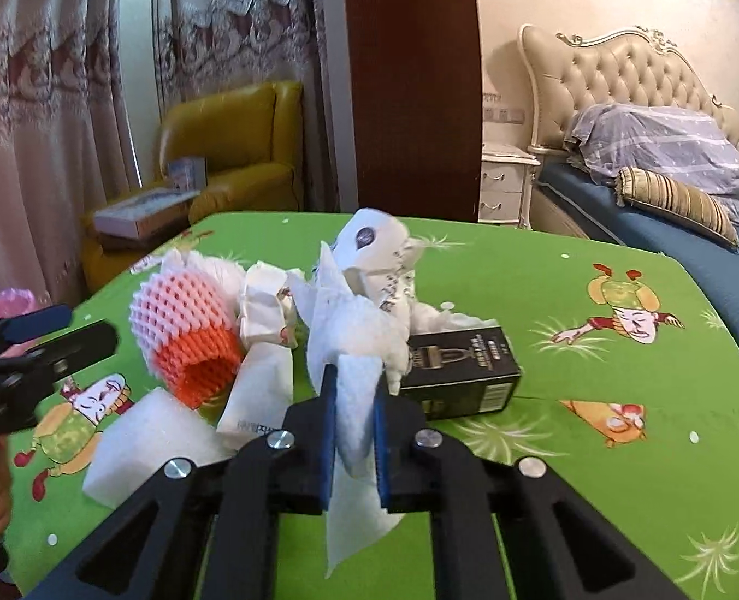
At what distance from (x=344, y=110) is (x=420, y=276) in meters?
1.33

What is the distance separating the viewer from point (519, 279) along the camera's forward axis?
0.32m

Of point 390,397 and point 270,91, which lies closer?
point 390,397

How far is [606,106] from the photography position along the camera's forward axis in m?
1.07

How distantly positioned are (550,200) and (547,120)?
18.35 inches

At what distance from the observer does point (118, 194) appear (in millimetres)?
1318

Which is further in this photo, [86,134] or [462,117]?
[86,134]

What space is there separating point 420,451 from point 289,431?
35 mm

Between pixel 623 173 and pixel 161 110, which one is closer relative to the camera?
pixel 623 173

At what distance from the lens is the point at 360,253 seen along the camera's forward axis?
0.19 meters

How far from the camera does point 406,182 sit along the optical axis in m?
0.70

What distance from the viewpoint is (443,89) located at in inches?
22.59

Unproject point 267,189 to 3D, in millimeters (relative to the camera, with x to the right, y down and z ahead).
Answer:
(-375, -409, 1164)

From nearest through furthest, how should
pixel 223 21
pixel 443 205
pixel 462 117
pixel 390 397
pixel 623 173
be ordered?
pixel 390 397 → pixel 462 117 → pixel 443 205 → pixel 623 173 → pixel 223 21

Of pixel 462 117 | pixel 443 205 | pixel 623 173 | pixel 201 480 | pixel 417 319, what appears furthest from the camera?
pixel 623 173

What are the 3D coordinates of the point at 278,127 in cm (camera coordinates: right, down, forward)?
(-41.3, -79.3, 136.4)

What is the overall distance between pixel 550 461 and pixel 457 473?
0.463ft

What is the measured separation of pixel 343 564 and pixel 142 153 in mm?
2003

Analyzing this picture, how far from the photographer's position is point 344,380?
10.8cm

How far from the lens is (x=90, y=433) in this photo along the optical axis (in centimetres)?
18.0

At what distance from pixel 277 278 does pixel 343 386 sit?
14.0 cm

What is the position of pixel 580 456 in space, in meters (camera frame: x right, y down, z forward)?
(0.129, 0.095, 0.159)

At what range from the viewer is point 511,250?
37.4 cm
